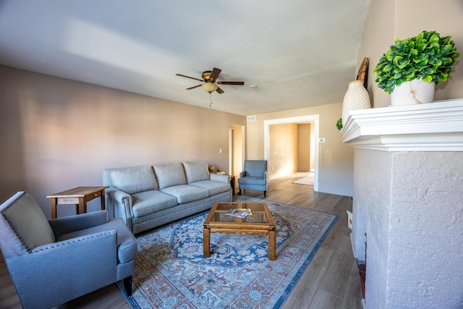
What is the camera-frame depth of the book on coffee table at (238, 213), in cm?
227.3
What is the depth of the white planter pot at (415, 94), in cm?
64.2
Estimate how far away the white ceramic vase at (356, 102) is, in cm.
121.1
